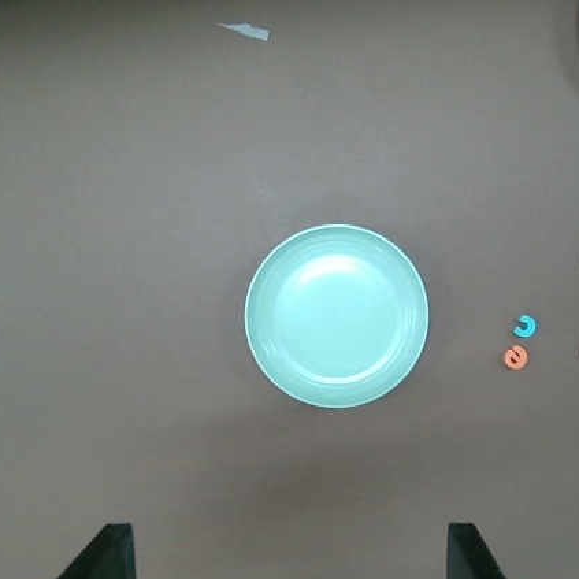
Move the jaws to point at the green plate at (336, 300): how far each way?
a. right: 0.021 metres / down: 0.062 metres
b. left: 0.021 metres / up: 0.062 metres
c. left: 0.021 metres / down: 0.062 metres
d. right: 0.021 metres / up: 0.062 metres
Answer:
d.
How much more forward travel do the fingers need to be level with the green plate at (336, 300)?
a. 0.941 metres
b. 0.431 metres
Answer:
b.
